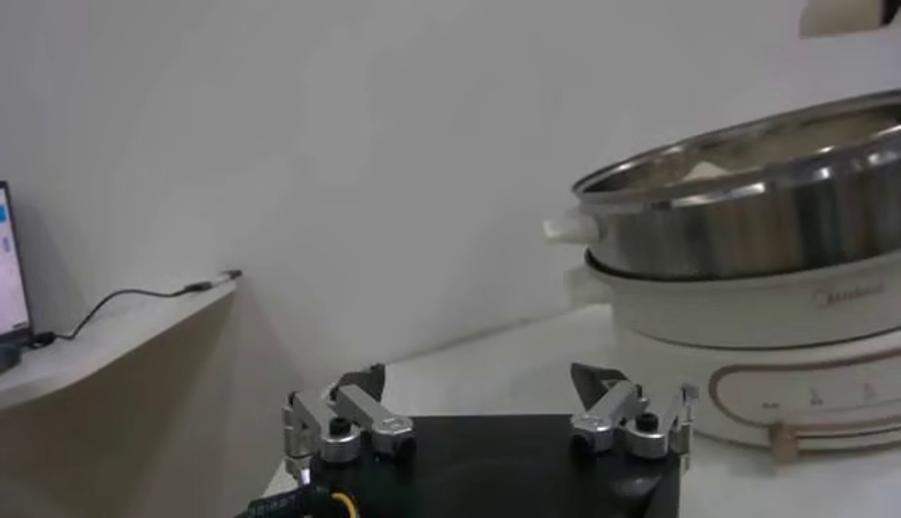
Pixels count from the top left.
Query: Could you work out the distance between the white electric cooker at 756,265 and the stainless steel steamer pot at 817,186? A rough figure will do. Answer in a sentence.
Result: The white electric cooker at 756,265 and the stainless steel steamer pot at 817,186 sit about 0.06m from each other.
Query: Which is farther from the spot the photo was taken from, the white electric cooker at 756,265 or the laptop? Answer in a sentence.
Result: Of the white electric cooker at 756,265 and the laptop, the one sitting further away is the laptop.
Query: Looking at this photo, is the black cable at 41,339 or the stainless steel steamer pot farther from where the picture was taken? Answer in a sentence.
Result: Depth comparison of the black cable at 41,339 and the stainless steel steamer pot: the farther is the black cable.
